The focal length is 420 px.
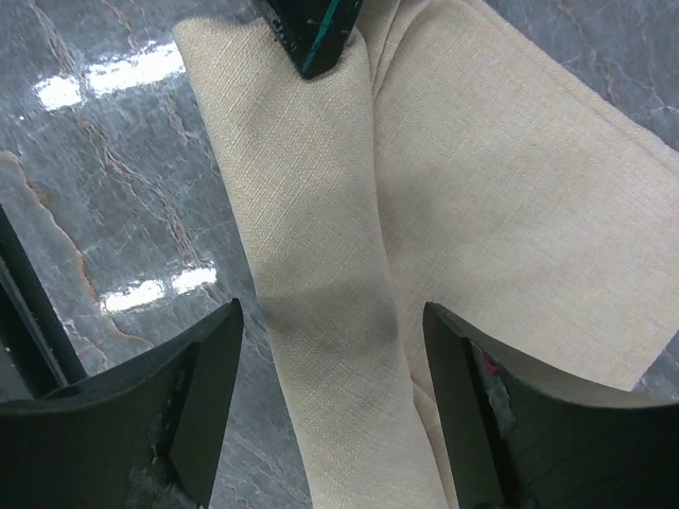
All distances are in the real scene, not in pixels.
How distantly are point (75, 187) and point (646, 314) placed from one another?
0.26 meters

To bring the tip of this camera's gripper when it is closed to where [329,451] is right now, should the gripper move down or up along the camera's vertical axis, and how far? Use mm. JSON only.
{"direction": "down", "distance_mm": 54}

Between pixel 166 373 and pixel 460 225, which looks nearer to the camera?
pixel 166 373

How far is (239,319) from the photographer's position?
14.6cm

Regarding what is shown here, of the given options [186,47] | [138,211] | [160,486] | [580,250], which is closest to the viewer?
[160,486]

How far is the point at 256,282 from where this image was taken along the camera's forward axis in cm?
14.9

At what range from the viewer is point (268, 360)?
0.18 meters

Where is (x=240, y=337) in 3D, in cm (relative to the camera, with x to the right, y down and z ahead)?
(-3.4, 2.9, 14.5)

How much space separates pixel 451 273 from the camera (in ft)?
0.60

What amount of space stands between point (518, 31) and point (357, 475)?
0.18 metres

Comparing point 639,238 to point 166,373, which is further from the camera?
point 639,238

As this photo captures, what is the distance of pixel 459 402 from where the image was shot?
107mm

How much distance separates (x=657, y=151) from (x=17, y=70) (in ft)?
0.83

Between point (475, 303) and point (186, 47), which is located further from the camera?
point (475, 303)

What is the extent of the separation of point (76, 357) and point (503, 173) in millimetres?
197

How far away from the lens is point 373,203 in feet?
0.49

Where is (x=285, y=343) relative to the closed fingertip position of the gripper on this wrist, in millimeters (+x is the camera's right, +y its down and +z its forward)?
(-17, 11, 1)

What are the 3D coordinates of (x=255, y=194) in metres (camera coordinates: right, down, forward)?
(-0.027, -0.020, 0.137)

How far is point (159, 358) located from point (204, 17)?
121mm

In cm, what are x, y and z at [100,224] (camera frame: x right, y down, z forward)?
(-9.3, -1.2, 16.2)

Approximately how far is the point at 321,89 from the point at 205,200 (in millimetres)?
64

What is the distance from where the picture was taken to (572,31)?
0.16 m

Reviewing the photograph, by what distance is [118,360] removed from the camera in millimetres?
177

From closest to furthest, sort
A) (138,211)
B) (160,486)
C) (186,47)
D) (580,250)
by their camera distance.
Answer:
1. (160,486)
2. (186,47)
3. (138,211)
4. (580,250)

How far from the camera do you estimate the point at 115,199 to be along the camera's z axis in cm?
16.0

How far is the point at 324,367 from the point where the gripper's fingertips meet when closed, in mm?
20

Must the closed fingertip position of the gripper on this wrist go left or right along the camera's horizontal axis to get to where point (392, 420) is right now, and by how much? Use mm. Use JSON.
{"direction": "right", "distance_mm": 23}
